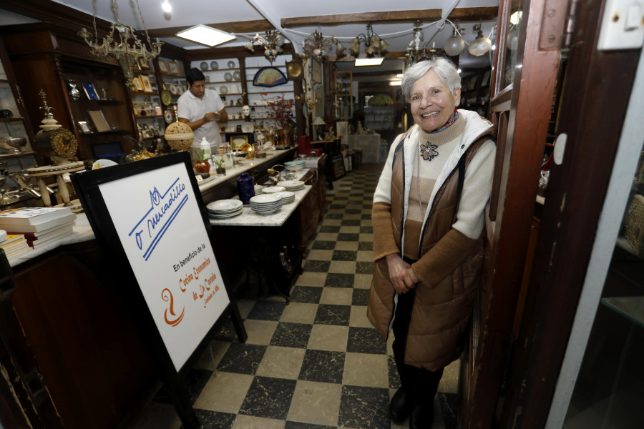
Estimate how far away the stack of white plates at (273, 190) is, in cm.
276.8
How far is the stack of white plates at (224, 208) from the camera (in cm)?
228.6
